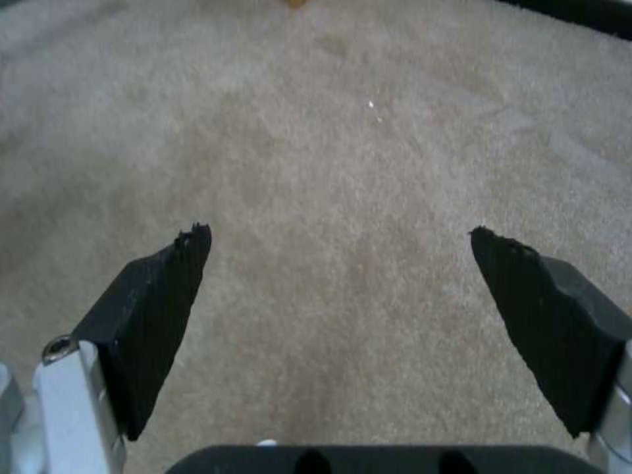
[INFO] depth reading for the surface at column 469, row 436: 10.4 in
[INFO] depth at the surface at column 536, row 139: 18.7 in
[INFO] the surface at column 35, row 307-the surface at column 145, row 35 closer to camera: the surface at column 35, row 307
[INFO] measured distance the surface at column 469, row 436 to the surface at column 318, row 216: 8.7 in
